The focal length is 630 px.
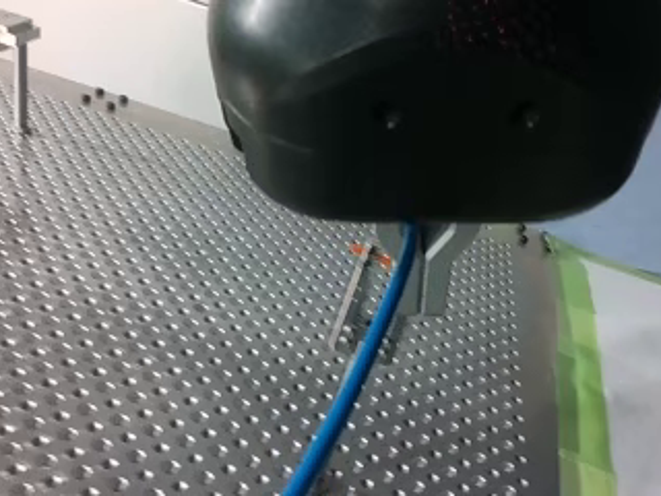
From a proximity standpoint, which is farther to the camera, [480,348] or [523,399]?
[480,348]

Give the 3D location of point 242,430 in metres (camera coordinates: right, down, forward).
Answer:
(-0.054, 0.112, 0.387)

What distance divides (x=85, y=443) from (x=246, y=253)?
235mm

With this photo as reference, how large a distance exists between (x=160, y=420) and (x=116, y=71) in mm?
1001

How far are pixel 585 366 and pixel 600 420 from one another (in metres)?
0.066

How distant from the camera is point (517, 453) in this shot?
421mm

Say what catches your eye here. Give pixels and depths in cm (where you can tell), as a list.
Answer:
- blue cable [366,358]
- desk [133,311]: 45.9 cm

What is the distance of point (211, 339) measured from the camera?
451 millimetres

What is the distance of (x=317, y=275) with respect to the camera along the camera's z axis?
553mm

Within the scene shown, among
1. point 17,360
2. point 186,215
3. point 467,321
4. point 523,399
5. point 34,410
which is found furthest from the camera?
point 186,215

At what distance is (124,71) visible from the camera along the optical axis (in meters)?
1.228

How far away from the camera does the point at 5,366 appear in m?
0.390

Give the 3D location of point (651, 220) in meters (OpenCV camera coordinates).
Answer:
(0.430, -0.038, 0.818)

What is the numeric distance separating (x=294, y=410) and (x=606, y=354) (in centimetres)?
31.2

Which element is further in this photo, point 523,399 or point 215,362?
point 523,399

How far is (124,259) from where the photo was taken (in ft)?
1.672

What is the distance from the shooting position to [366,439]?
402 millimetres

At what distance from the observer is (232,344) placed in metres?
0.451
